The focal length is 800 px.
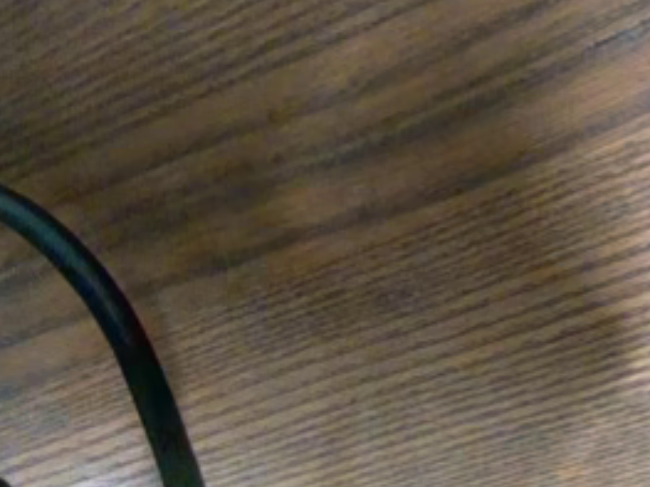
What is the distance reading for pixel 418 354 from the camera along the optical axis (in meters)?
0.137

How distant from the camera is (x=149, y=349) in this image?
6.05 inches

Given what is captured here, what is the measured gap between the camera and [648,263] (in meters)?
0.122

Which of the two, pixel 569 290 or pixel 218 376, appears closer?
pixel 569 290

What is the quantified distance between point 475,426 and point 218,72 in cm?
7.5

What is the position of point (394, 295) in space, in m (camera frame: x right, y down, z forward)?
(0.012, 0.009, 0.137)

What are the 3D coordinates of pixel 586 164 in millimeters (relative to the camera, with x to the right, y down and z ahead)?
(41, -12, 122)

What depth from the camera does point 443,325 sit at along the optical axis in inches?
5.31

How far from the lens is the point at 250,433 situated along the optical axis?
15.2 cm

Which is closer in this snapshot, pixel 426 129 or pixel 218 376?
pixel 426 129

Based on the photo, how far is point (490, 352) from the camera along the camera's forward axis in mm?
133

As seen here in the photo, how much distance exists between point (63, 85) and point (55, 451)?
7.3 cm

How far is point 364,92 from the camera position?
0.429ft

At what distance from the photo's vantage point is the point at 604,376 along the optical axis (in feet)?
0.419

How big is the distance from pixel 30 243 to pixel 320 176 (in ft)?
0.195

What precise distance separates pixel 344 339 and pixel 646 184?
0.187 ft

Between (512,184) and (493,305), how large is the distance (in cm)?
2.1

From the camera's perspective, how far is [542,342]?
5.11 inches

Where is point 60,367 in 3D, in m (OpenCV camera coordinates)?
(-0.051, 0.024, 0.163)

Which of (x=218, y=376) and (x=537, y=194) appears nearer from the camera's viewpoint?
(x=537, y=194)

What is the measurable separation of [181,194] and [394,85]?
0.142 feet
